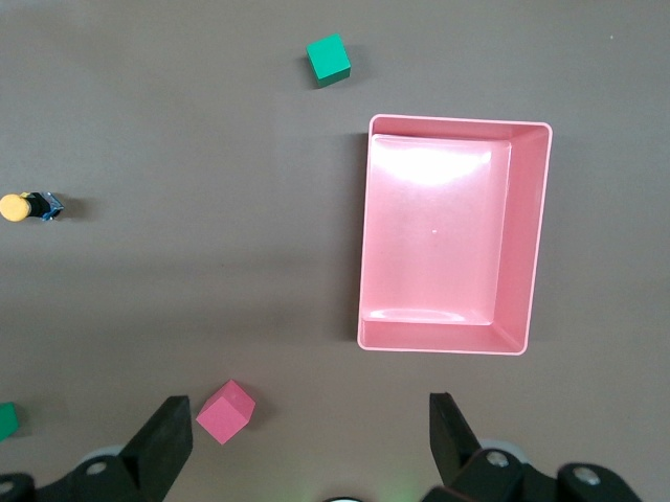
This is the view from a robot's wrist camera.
Query: How wide do my fingers need to spread to hold the green cube seen at (327, 52)? In centimeters, please. Return JSON.
Result: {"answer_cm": 4.9}
